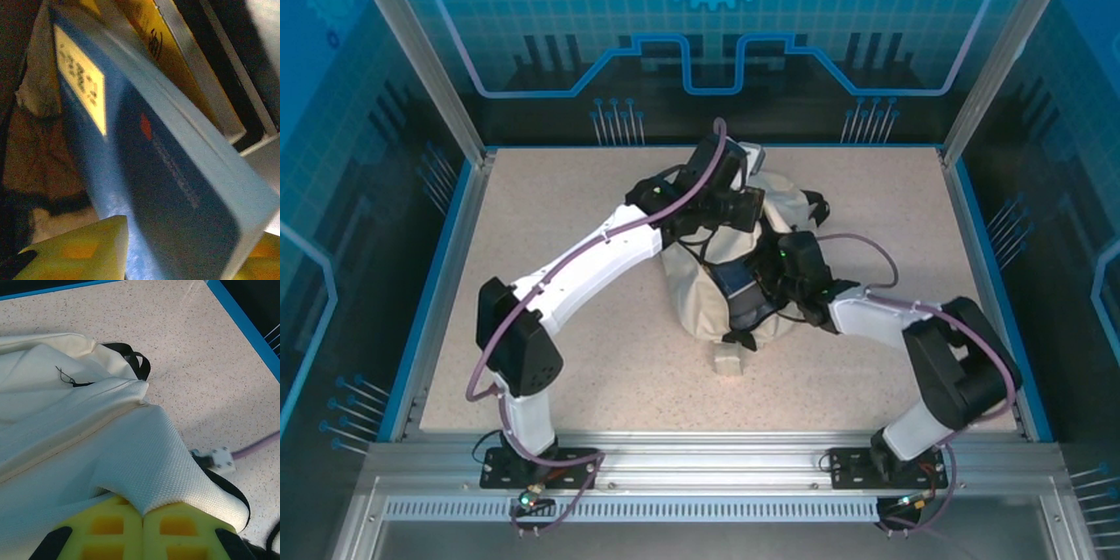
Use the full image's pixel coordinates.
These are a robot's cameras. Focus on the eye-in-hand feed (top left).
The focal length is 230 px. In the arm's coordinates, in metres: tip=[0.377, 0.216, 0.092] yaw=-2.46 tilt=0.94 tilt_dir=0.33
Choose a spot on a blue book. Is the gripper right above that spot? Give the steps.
Blue book: pixel (166, 192)
Going straight down, the gripper lands at: (164, 227)
Gap right in the image ~ 0.011 m
Gap up in the image ~ 0.020 m
Image right, in the arm's axes = (cos(yaw), sin(yaw)) = (cos(-2.46), sin(-2.46)) = (-0.777, -0.630)
Image up, in the arm's axes = (-sin(yaw), cos(yaw)) = (0.630, -0.777)
Move = gap right * image right + gap up * image up = 0.011 * (-0.777, -0.630) + 0.020 * (0.630, -0.777) = (0.004, -0.022) m
Target = tip + move = (0.377, 0.216) + (0.004, -0.022) = (0.381, 0.194) m
Length of the move = sqrt(0.004**2 + (-0.022)**2) = 0.022 m
Lined up (within 0.02 m)? 0.022 >= 0.02, so no
